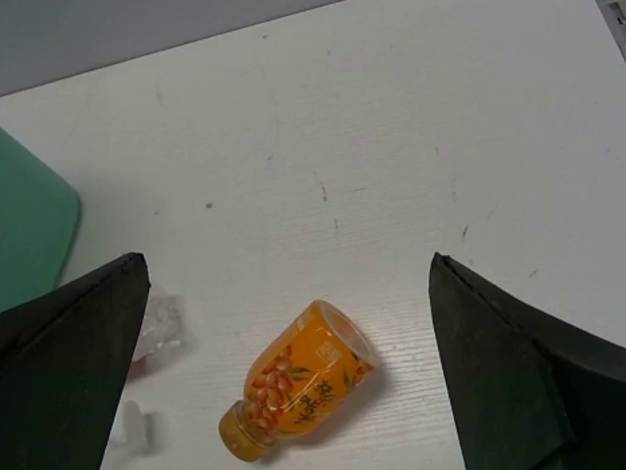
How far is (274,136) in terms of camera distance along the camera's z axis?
0.511 metres

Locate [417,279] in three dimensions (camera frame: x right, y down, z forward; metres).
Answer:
(0.082, 0.035, 0.420)

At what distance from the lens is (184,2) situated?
542mm

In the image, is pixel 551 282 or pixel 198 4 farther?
pixel 198 4

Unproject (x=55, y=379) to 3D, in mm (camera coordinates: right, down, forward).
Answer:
(-47, 26, 96)

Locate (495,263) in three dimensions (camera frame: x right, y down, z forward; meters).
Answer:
(0.141, 0.022, 0.409)

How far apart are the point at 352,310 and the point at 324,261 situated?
1.96 inches

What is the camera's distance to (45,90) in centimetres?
62.9

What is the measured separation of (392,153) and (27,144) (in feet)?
1.392

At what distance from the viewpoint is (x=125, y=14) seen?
0.549 meters

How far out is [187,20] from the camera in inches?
22.26

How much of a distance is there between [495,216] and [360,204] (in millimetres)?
111

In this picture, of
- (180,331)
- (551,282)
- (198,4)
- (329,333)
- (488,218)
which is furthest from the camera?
(198,4)

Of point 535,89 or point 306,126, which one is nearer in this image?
point 535,89

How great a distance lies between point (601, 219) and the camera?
0.400 meters

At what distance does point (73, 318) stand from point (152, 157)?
0.465 m

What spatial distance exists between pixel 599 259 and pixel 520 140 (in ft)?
0.387

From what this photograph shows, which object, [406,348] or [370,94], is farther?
[370,94]

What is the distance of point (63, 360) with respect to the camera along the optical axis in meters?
0.099

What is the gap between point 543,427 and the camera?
81 mm

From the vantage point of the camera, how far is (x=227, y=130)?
529 mm

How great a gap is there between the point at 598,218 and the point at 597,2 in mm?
235

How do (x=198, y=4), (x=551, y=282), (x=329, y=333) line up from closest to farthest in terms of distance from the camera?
1. (x=329, y=333)
2. (x=551, y=282)
3. (x=198, y=4)
